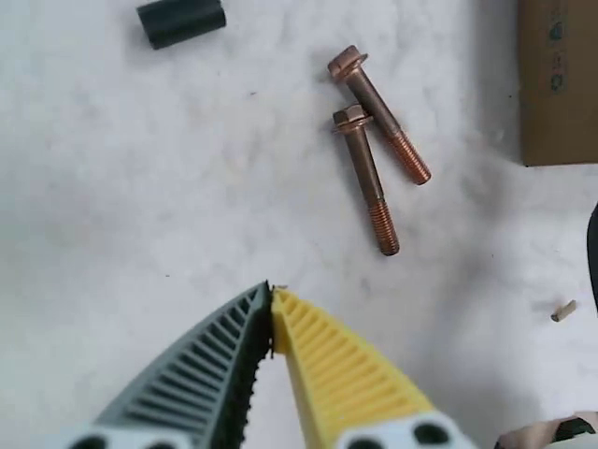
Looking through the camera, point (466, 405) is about 22.3 cm away.
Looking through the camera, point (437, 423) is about 7.8 cm away.
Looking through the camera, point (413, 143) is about 21.3 cm away.
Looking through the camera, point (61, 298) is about 19.2 cm away.
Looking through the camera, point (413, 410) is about 8.2 cm away.
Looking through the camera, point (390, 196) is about 21.2 cm away.
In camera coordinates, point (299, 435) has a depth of 21.0 cm.
